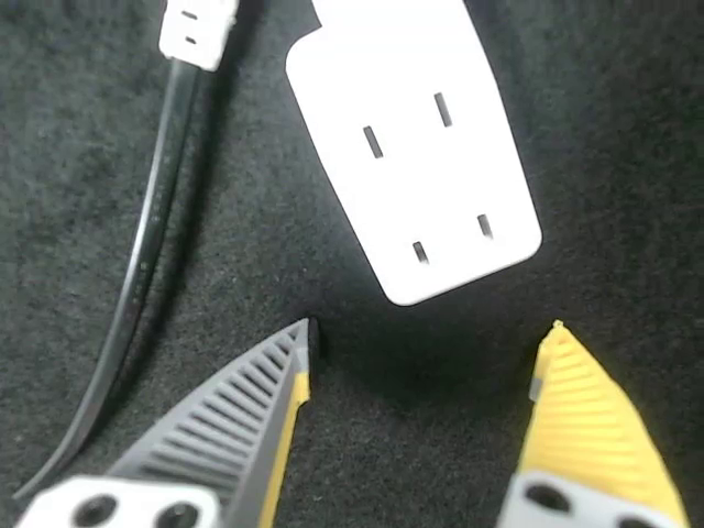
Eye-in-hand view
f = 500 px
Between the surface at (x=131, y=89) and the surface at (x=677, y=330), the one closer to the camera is the surface at (x=131, y=89).
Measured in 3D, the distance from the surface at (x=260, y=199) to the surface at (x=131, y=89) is 3.2 cm.
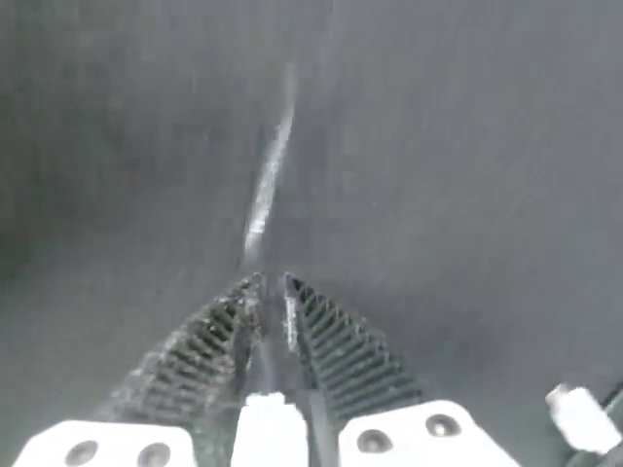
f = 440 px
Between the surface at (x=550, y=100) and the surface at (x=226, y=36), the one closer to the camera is the surface at (x=226, y=36).
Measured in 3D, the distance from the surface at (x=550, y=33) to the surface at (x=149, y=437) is 25.5 cm.
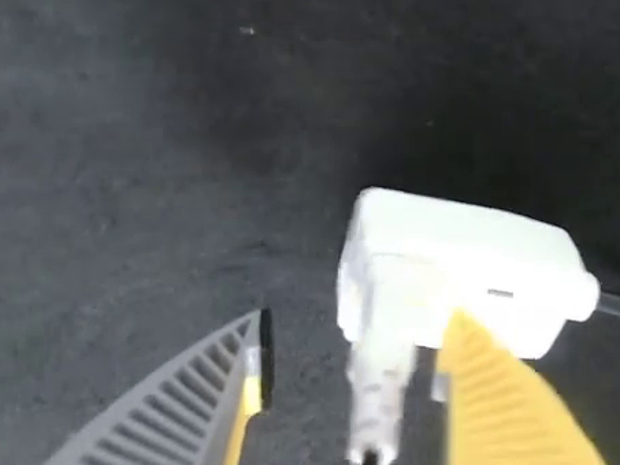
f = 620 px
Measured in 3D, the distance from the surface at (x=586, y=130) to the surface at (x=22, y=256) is 13.0 cm.
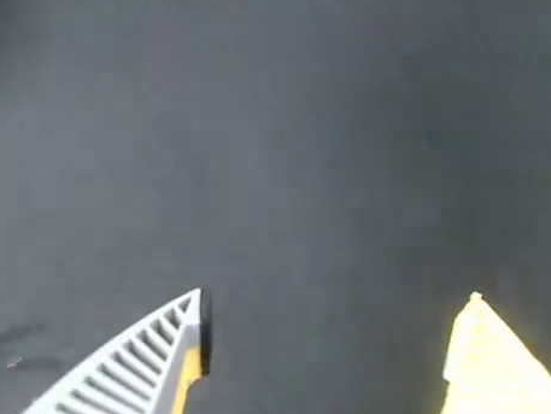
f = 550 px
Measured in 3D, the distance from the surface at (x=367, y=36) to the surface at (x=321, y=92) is 3.4 cm.
